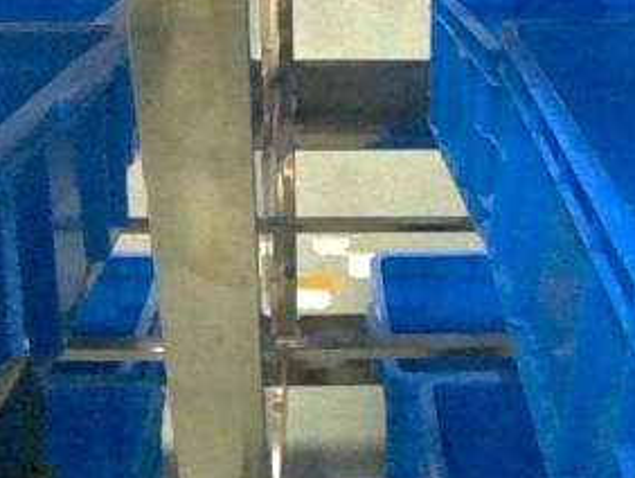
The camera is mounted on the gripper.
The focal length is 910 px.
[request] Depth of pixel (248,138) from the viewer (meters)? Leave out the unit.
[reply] 0.294
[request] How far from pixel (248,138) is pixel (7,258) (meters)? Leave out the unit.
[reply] 0.219
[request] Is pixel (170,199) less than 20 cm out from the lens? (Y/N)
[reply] N
